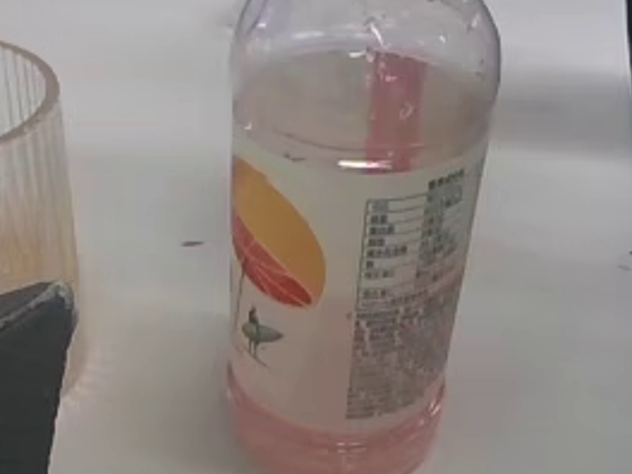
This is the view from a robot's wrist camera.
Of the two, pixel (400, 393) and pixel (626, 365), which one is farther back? pixel (626, 365)
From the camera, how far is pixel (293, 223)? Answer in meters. 0.217
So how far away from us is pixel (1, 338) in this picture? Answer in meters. 0.081
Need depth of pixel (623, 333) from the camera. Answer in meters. 0.325
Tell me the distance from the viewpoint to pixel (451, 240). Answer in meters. 0.227
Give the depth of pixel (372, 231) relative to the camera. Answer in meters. 0.215
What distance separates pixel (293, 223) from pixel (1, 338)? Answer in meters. 0.138
